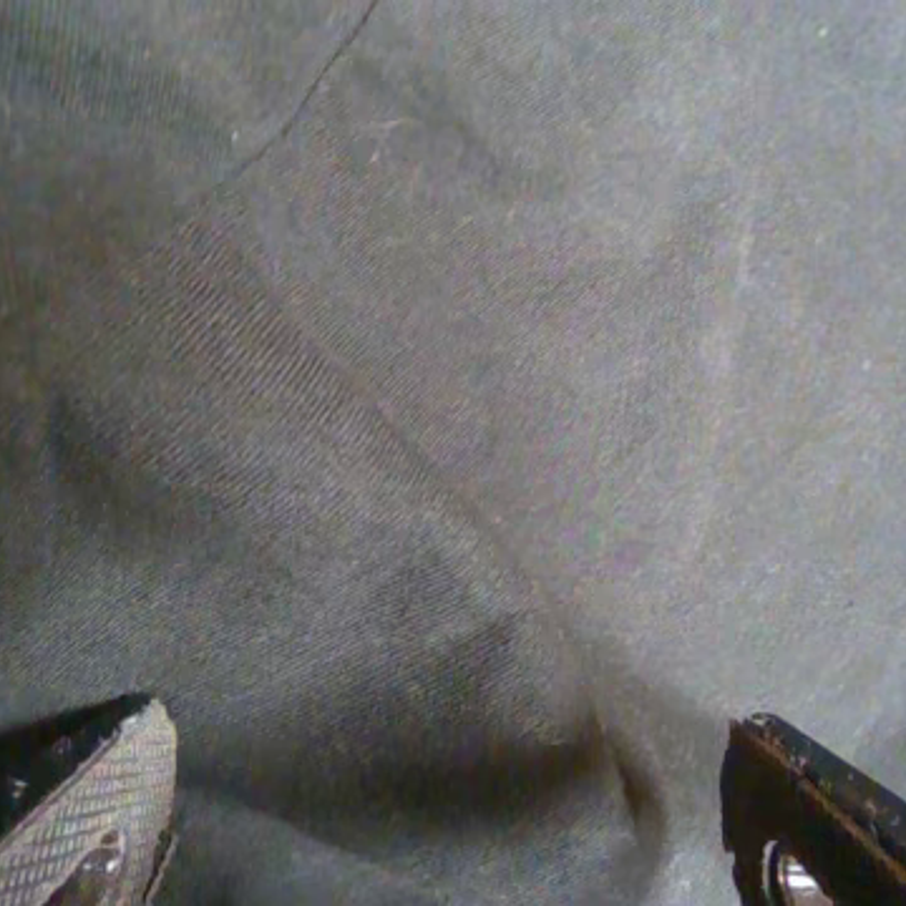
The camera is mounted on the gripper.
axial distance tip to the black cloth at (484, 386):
1.8 in.
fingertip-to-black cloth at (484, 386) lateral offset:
0.2 in right.
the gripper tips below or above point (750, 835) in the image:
Above.
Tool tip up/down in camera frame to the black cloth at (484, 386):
Up.
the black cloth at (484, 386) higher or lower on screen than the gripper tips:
Higher.
